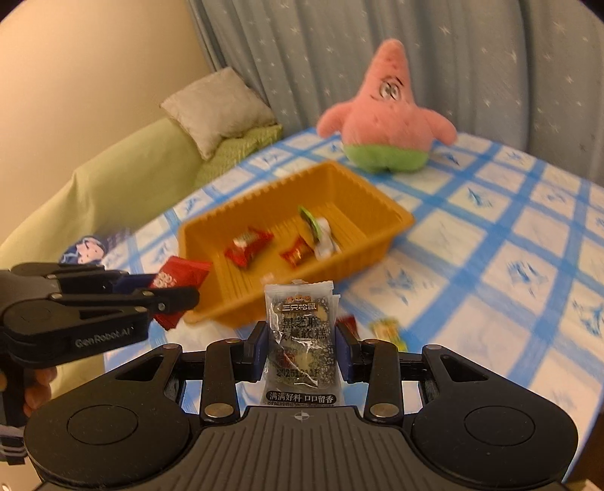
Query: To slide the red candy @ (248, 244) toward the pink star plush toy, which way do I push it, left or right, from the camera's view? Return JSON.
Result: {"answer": "right"}
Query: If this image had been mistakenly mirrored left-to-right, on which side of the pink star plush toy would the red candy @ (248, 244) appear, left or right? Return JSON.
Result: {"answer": "right"}
